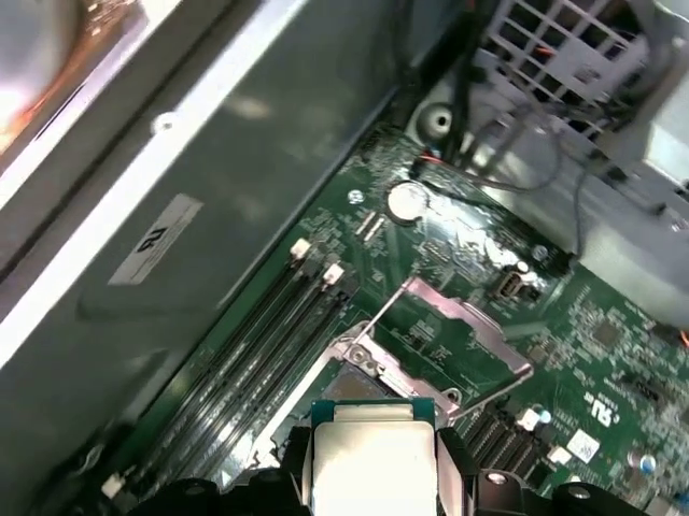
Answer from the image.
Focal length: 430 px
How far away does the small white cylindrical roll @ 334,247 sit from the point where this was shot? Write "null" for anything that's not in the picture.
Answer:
null
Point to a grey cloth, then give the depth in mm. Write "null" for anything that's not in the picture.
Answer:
null
